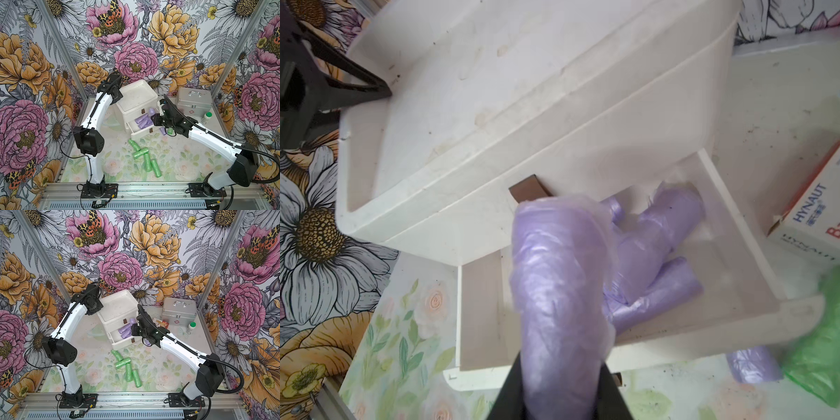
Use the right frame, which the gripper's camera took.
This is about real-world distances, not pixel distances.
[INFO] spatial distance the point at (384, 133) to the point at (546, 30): 17 cm
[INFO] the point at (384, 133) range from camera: 22 cm
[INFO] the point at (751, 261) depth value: 15 cm
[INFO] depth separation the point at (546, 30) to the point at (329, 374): 33 cm
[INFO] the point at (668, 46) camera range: 11 cm
